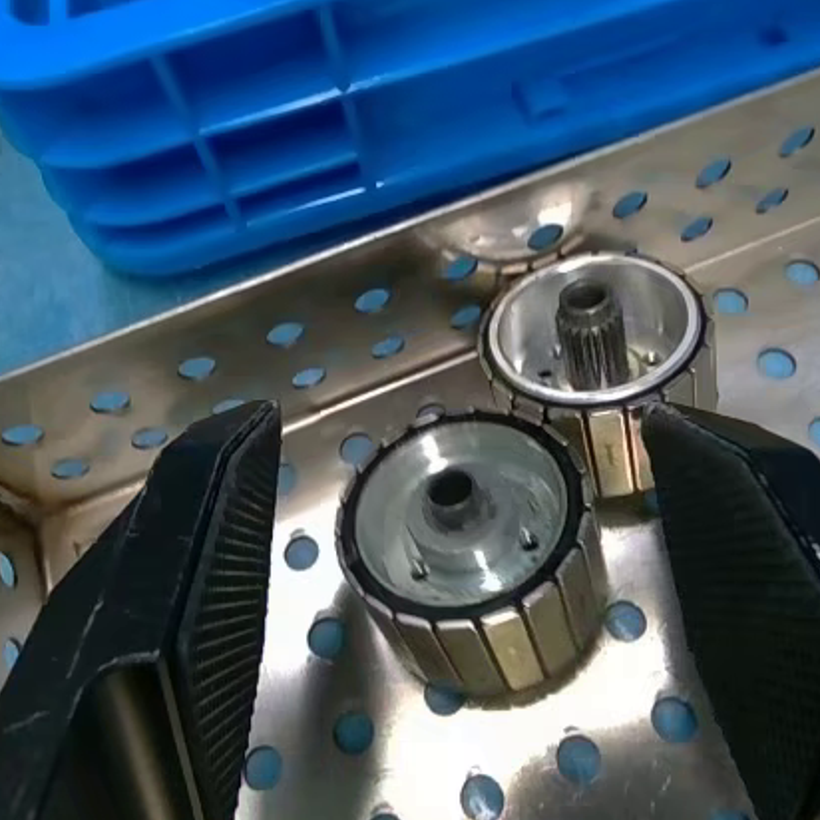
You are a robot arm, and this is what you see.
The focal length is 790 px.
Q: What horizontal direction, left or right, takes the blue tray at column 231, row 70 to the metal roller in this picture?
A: right
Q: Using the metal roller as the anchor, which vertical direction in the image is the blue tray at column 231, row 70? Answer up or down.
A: up
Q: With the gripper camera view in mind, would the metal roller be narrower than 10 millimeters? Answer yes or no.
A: no
